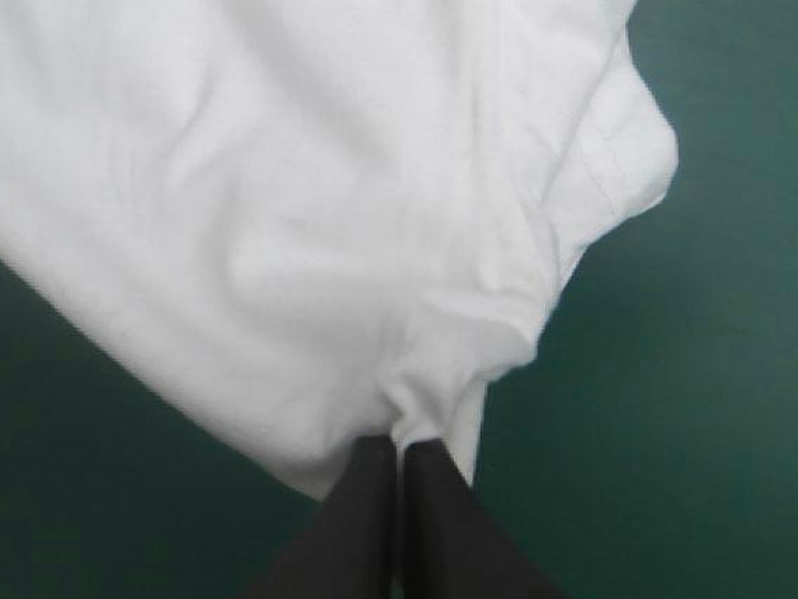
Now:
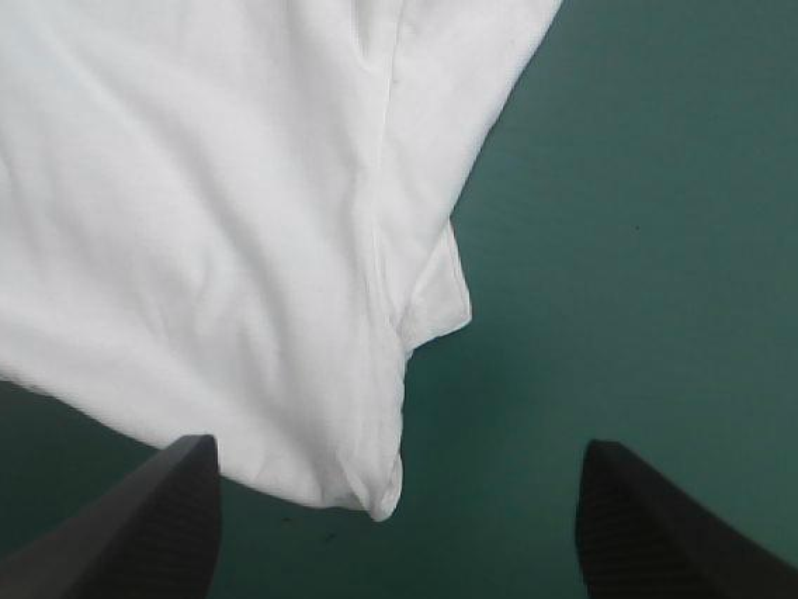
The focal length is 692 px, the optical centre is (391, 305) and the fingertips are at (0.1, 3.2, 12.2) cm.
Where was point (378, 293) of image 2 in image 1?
[499, 123]
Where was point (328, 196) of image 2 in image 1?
out of view
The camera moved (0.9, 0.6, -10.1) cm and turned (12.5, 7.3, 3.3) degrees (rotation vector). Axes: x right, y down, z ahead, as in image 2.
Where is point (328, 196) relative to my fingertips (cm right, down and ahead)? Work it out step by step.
Match in image 1: out of view, so can't triangulate
Depth ≈ 27.5 cm
Right of the camera = (x - centre x) · depth / focal length = (328 - 391) · 27.5 / 692 = -2.5 cm
Down from the camera = (y - centre y) · depth / focal length = (196 - 305) · 27.5 / 692 = -4.3 cm
From the fingertips = (right, down, depth) - fingertips = (-2.5, -4.3, 27.5) - (0.1, 3.2, 12.2) = (-2.6, -7.5, 15.3) cm
If I closed now, would that point be between the fingertips? no
